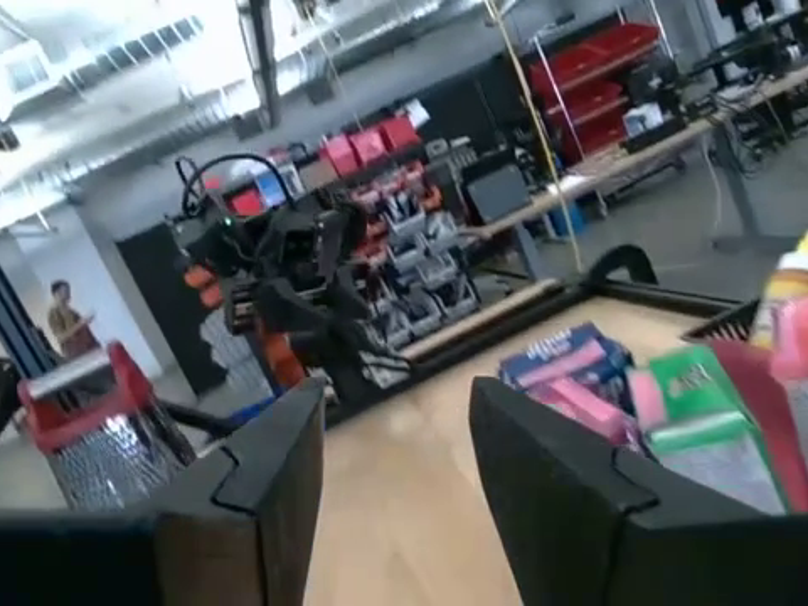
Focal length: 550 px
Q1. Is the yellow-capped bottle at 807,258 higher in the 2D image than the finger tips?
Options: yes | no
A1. yes

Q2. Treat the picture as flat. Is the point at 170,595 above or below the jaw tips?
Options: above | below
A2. below

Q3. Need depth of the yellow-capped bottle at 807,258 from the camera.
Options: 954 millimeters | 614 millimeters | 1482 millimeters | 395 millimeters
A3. 395 millimeters

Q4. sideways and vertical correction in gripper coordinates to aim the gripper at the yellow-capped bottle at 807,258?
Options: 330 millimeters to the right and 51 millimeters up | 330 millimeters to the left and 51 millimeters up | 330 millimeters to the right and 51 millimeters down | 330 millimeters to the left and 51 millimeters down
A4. 330 millimeters to the right and 51 millimeters down

